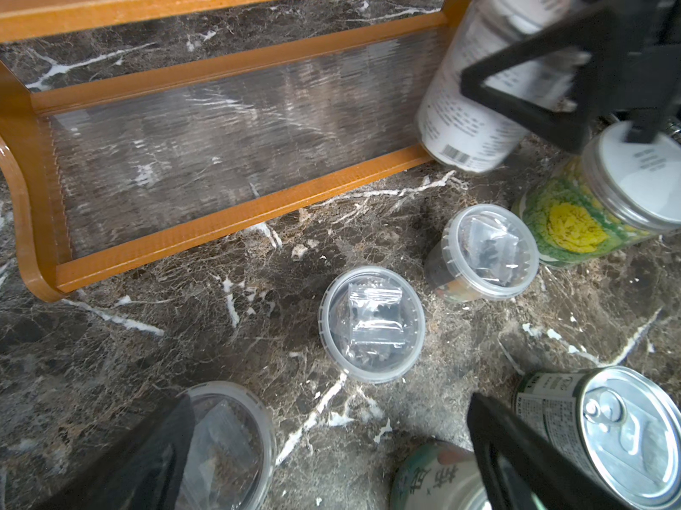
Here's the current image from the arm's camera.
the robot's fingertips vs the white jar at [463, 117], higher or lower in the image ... lower
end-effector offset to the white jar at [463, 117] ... 0.097 m to the right / 0.073 m up / 0.165 m forward
